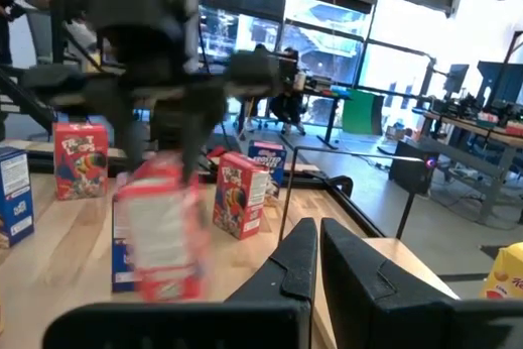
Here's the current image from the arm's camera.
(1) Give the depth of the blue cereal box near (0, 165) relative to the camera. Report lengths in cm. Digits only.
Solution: 37.3
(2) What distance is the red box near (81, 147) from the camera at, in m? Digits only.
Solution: 0.526
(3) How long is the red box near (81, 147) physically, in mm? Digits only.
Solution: 126
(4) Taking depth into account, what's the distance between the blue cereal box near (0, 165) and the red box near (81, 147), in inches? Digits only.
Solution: 6.2
